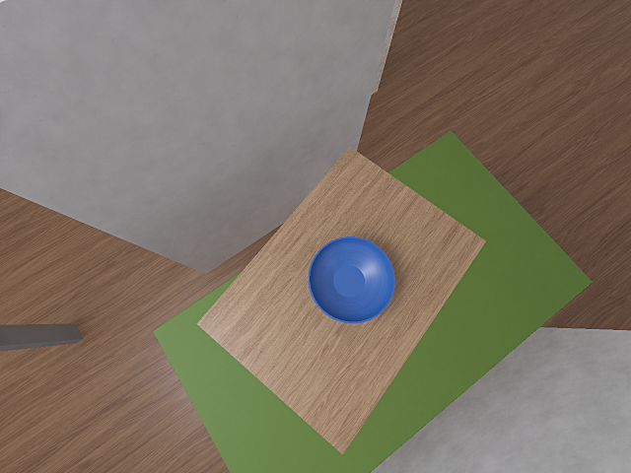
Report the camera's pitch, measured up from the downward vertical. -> 15 degrees.
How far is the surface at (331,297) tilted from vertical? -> 61 degrees.
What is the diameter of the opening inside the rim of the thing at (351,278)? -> 19.6 cm.
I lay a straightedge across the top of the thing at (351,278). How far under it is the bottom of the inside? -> 4.9 cm.
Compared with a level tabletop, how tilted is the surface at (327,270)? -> 29 degrees.
